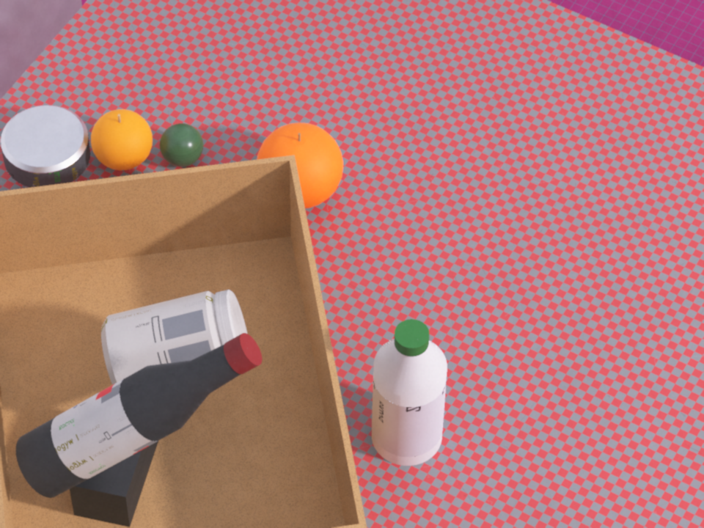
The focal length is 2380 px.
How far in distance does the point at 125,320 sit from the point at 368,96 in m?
0.440

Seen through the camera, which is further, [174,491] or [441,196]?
[441,196]

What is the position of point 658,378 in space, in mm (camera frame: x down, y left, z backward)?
(105, -283, -2194)

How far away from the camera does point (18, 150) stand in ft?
7.550

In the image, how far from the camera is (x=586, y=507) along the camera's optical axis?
6.930 ft

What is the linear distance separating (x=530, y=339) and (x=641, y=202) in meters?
0.198

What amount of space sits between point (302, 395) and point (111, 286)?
219 mm

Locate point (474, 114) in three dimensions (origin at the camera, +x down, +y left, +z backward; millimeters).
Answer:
(-149, -123, -2378)

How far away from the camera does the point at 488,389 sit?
218.6 cm

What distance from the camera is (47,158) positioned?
2.296 metres

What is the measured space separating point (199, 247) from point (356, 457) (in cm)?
27.6

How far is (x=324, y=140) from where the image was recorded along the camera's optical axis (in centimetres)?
226.6

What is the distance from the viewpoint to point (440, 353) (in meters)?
2.060

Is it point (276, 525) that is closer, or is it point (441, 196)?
point (276, 525)

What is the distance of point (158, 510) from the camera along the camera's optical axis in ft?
6.902

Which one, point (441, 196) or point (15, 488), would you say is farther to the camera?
point (441, 196)

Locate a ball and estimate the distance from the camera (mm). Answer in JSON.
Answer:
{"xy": [181, 144], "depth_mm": 2303}

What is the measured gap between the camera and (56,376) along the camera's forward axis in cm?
218.6
